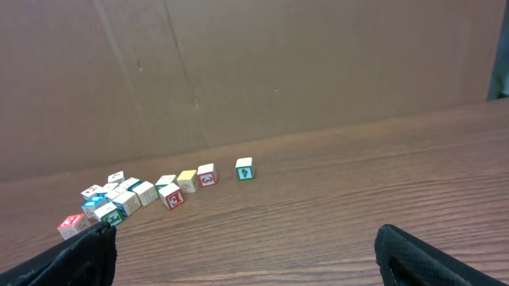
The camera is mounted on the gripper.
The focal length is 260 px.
Operator: Would a gripper nudging the red-lettered cube @ (76, 222) straight to the image's vertical midline push it left or right? Return JSON.
Robot: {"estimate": "right"}
Operator: Shifting my gaze from the red-lettered cube @ (76, 222) to the green-faced cube @ (244, 170) in this shot, do my eyes move right or left? Return JSON.
Robot: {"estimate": "right"}
